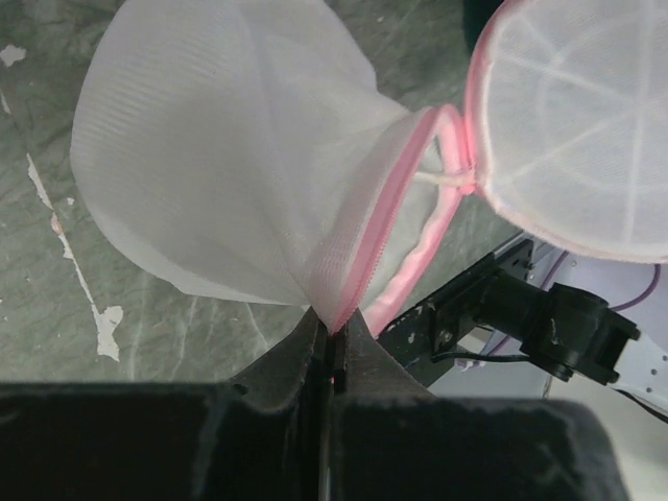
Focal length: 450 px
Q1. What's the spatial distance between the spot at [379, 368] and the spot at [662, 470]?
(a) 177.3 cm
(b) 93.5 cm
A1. (b)

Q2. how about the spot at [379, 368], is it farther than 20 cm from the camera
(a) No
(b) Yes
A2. (a)

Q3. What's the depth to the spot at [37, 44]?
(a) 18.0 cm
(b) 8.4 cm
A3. (a)

